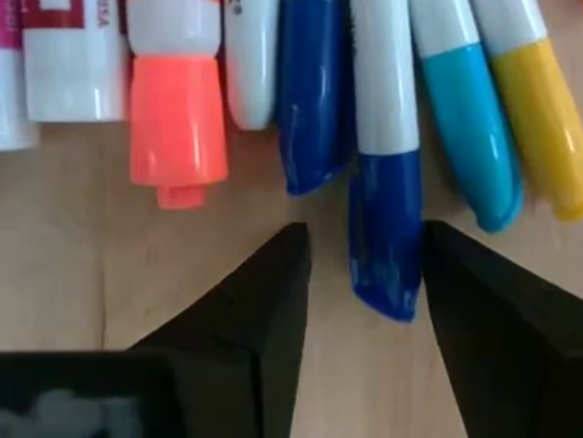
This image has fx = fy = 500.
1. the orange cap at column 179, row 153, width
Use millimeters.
16 millimeters
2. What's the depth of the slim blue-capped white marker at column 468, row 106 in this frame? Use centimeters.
9.8 centimeters
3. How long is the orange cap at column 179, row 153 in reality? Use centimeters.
2.8 centimeters
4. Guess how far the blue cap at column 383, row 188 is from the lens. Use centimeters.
9.6 centimeters
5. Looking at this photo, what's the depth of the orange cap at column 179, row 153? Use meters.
0.088 meters
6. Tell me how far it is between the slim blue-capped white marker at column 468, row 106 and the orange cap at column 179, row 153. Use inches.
2.2 inches
